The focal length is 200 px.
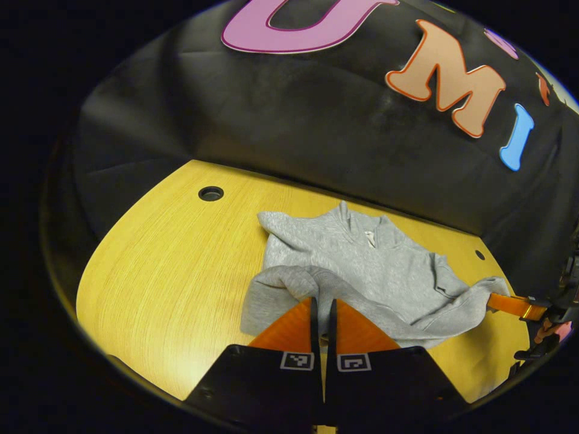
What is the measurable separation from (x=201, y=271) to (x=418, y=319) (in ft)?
1.072

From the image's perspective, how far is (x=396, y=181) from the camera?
1.295ft

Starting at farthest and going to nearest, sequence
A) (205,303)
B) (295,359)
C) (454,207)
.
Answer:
1. (454,207)
2. (205,303)
3. (295,359)

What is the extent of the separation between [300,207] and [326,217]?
0.066 meters

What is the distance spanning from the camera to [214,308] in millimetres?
194

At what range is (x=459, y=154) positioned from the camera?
0.311 metres

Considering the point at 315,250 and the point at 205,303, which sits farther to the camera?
the point at 315,250

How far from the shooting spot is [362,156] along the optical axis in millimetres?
368

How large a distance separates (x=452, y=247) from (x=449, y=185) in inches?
8.01

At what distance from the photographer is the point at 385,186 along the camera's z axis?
0.408m

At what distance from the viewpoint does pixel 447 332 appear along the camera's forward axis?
5.80 inches

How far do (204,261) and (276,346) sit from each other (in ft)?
0.676

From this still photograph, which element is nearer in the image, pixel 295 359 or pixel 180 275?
pixel 295 359

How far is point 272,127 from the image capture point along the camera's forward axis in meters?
0.350

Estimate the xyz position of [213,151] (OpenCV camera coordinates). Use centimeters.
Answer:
(-18.6, -17.2, 40.9)

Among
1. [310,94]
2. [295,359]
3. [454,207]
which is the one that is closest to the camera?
[295,359]

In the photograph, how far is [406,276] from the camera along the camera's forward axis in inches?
11.08

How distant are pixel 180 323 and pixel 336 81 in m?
0.473

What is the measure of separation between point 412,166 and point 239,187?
1.296 ft

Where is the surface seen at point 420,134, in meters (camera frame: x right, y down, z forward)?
(0.267, -0.208, 0.306)

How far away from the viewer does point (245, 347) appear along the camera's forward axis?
2.73 inches

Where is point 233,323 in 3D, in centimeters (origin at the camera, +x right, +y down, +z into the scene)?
(-7.1, 13.5, 18.4)

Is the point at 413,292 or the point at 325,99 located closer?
the point at 413,292
